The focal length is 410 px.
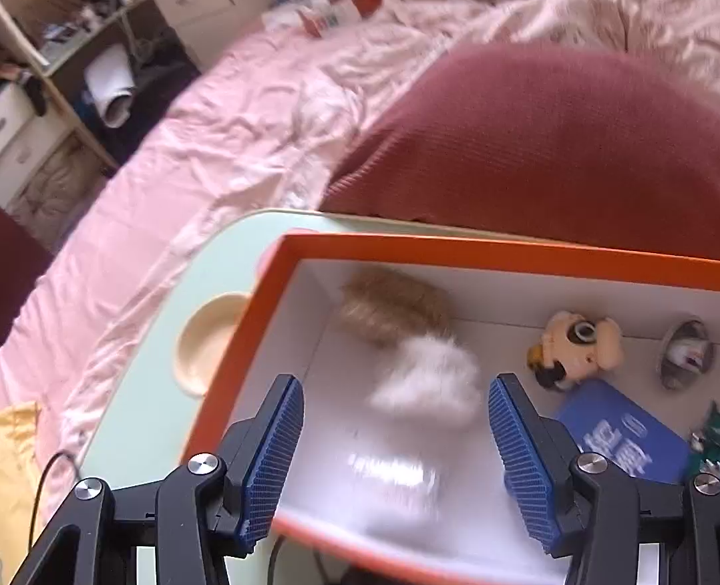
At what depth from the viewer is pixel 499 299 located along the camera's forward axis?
191mm

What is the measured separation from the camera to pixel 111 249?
2.304 feet

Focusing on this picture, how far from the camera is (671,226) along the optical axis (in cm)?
18.1

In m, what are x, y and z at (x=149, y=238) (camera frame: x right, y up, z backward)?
(-0.383, 0.094, -0.672)

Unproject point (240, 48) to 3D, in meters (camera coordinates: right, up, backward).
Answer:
(-0.357, 0.693, -0.998)

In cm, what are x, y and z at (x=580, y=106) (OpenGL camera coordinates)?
(13.1, 11.2, -20.4)

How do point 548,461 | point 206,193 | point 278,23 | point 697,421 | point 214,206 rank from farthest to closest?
1. point 278,23
2. point 206,193
3. point 214,206
4. point 697,421
5. point 548,461

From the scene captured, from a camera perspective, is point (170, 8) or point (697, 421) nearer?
point (697, 421)

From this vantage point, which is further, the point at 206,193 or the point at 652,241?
the point at 206,193

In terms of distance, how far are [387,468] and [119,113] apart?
1.69 metres

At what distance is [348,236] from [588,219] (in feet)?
0.44

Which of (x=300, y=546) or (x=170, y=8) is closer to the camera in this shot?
(x=300, y=546)

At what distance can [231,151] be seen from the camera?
2.362 ft

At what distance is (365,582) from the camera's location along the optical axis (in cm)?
16.0

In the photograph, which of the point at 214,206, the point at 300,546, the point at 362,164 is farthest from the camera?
the point at 214,206

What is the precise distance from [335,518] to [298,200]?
0.42 metres

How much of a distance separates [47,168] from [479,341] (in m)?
1.95

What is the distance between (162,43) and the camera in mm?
1353

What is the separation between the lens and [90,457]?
0.841ft

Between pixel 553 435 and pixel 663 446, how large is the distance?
10.0 centimetres

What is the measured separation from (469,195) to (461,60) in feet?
0.42

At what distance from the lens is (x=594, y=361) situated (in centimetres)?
15.7

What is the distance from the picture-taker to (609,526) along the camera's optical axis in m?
0.05
